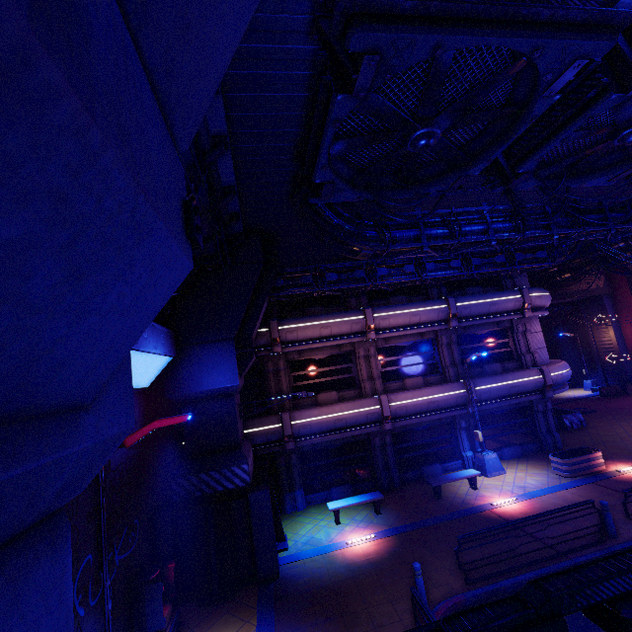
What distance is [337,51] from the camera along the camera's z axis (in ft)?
17.7

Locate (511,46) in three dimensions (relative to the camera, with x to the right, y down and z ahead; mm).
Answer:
(3281, -4527, 5316)

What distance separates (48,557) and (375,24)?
6.80 meters

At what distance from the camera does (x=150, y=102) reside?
1504mm

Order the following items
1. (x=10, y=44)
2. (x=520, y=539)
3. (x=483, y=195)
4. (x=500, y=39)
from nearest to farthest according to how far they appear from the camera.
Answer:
(x=10, y=44)
(x=500, y=39)
(x=520, y=539)
(x=483, y=195)

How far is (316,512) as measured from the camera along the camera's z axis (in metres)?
14.9

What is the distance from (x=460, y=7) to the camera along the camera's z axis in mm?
4840

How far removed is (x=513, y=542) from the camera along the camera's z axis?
10523 millimetres

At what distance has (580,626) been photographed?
745 cm

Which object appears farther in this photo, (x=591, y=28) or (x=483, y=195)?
(x=483, y=195)

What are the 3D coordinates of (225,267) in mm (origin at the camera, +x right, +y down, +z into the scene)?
(-3646, -1972, 12750)

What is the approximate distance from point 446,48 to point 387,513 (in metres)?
15.6

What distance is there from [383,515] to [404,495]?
7.02 feet

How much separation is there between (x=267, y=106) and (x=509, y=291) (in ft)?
56.7

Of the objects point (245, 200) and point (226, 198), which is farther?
point (245, 200)

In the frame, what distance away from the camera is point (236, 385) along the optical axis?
39.5 feet

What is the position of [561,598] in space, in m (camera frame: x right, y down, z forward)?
(0.95, 1.09, 1.22)

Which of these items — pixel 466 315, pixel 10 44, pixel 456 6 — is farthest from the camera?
pixel 466 315

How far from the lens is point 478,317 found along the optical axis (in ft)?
60.4

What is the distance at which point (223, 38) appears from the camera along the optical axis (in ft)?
7.09

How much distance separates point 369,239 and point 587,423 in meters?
23.0

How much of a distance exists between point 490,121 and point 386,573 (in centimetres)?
1340

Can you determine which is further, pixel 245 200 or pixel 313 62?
pixel 245 200
